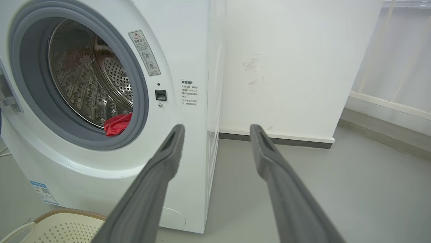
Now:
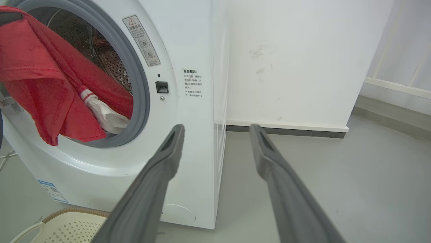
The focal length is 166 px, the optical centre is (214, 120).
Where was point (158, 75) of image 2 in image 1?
[158, 84]
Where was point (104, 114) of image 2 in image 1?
moved
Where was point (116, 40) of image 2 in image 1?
[121, 51]
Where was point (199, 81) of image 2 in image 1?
[195, 92]
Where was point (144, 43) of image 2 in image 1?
[147, 55]
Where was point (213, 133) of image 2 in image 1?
[206, 140]
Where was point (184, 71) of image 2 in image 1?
[182, 81]
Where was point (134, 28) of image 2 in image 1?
[138, 41]
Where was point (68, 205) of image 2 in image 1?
[58, 207]
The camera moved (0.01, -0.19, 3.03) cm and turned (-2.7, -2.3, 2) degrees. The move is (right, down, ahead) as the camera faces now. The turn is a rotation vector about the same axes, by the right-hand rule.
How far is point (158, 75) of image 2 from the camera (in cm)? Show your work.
Same point in image 1: (158, 84)
Lens distortion: small
With the camera's turn undone = (158, 84) rotated by (2.7, 2.3, -2) degrees = (163, 78)
Parallax in x = 163 - 158 = 5 px, too small to triangulate
Estimated depth ≈ 30.3 cm
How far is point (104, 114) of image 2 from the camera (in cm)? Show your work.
Same point in image 1: it moved, so can't triangulate
Estimated depth ≈ 33.0 cm
